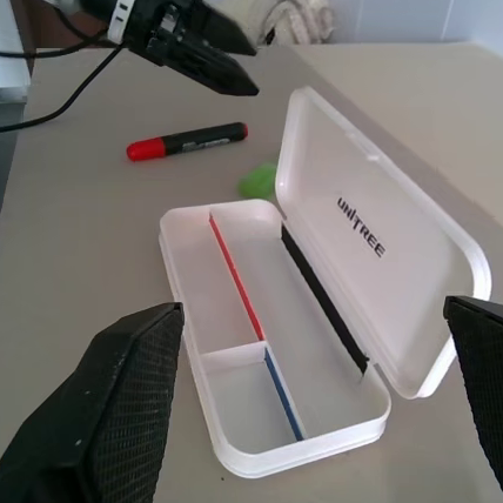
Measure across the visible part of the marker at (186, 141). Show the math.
Physical size ≈ 12.7 cm
Endpoints: (127, 154), (247, 128)
Apparent size = √((247 − 127)² + (154 − 128)²) = 123 px
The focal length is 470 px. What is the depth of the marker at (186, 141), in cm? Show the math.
Depth = focal length × physical size / apparent size = 470 × 12.7 / 123 = 48.5 cm
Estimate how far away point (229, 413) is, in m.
0.247
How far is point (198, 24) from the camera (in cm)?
34.5
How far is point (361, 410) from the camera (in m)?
0.253
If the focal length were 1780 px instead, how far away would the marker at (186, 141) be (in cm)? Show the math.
Depth = focal length × physical size / apparent size = 1780 × 12.7 / 123 = 183.8 cm
